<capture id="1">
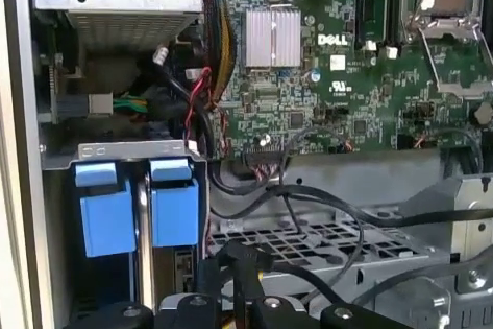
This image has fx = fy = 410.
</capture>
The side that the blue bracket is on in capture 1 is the left.
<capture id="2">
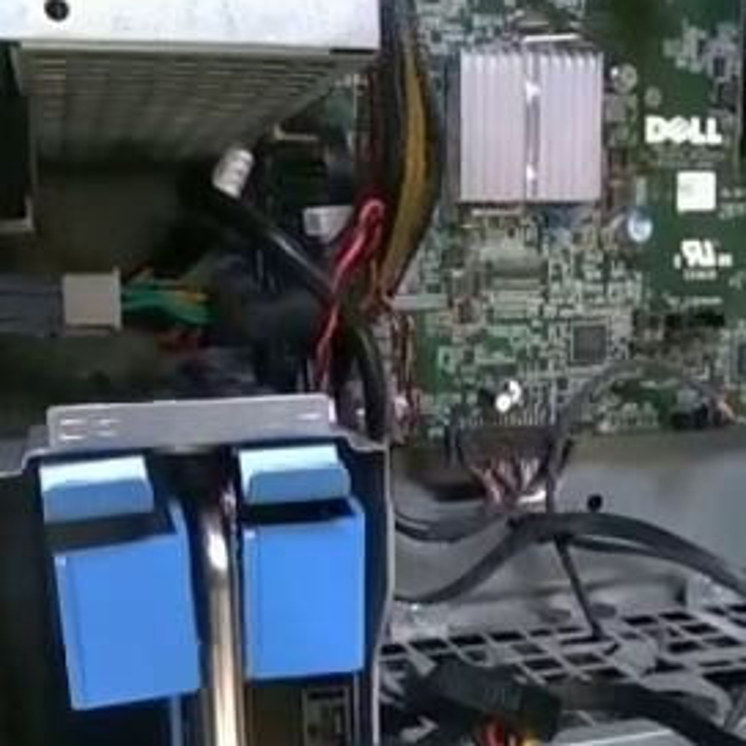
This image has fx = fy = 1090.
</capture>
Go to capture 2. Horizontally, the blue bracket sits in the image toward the left.
